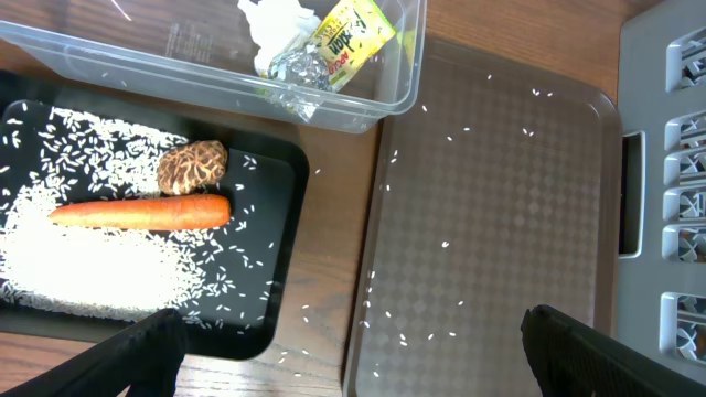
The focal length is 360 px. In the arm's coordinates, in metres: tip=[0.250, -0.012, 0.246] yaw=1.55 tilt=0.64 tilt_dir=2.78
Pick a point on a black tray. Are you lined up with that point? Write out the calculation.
Black tray: at (280, 238)
Where the gripper would land if lowered straight down: (289, 270)
Gap right in the image ≈ -0.009 m
Gap up in the image ≈ 0.029 m
Image right, in the arm's axes = (cos(yaw), sin(yaw)) = (cos(1.55), sin(1.55)) = (0.021, 1.000)
Image up, in the arm's axes = (-sin(yaw), cos(yaw)) = (-1.000, 0.021)
Move = gap right * image right + gap up * image up = -0.009 * (0.021, 1.000) + 0.029 * (-1.000, 0.021) = (-0.029, -0.008) m
New position = tip + move = (0.250, -0.012) + (-0.029, -0.008) = (0.221, -0.020) m
Distance to move = sqrt((-0.029)^2 + (-0.008)^2) = 0.030 m
Lined up (within 0.02 m)? 0.030 >= 0.02, so no
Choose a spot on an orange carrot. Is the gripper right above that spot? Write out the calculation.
Orange carrot: at (145, 212)
Where the gripper would land if lowered straight down: (289, 270)
Gap right in the image ≈ -0.121 m
Gap up in the image ≈ 0.047 m
Image right, in the arm's axes = (cos(yaw), sin(yaw)) = (cos(1.55), sin(1.55)) = (0.021, 1.000)
Image up, in the arm's axes = (-sin(yaw), cos(yaw)) = (-1.000, 0.021)
Move = gap right * image right + gap up * image up = -0.121 * (0.021, 1.000) + 0.047 * (-1.000, 0.021) = (-0.050, -0.120) m
New position = tip + move = (0.250, -0.012) + (-0.050, -0.120) = (0.200, -0.132) m
Distance to move = sqrt((-0.050)^2 + (-0.120)^2) = 0.130 m
Lined up (within 0.02 m)? 0.130 >= 0.02, so no
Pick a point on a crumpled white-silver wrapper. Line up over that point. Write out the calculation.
Crumpled white-silver wrapper: at (280, 50)
Where the gripper would land if lowered straight down: (289, 270)
Gap right in the image ≈ -0.018 m
Gap up in the image ≈ 0.199 m
Image right, in the arm's axes = (cos(yaw), sin(yaw)) = (cos(1.55), sin(1.55)) = (0.021, 1.000)
Image up, in the arm's axes = (-sin(yaw), cos(yaw)) = (-1.000, 0.021)
Move = gap right * image right + gap up * image up = -0.018 * (0.021, 1.000) + 0.199 * (-1.000, 0.021) = (-0.199, -0.014) m
New position = tip + move = (0.250, -0.012) + (-0.199, -0.014) = (0.051, -0.026) m
Distance to move = sqrt((-0.199)^2 + (-0.014)^2) = 0.199 m
Lined up before the move (within 0.02 m)? 0.199 >= 0.02, so no
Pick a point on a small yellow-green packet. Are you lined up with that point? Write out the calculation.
Small yellow-green packet: at (353, 31)
Where the gripper would land if lowered straight down: (289, 270)
Gap right in the image ≈ 0.047 m
Gap up in the image ≈ 0.221 m
Image right, in the arm's axes = (cos(yaw), sin(yaw)) = (cos(1.55), sin(1.55)) = (0.021, 1.000)
Image up, in the arm's axes = (-sin(yaw), cos(yaw)) = (-1.000, 0.021)
Move = gap right * image right + gap up * image up = 0.047 * (0.021, 1.000) + 0.221 * (-1.000, 0.021) = (-0.220, 0.052) m
New position = tip + move = (0.250, -0.012) + (-0.220, 0.052) = (0.030, 0.040) m
Distance to move = sqrt((-0.220)^2 + 0.052^2) = 0.226 m
Lined up (within 0.02 m)? 0.226 >= 0.02, so no
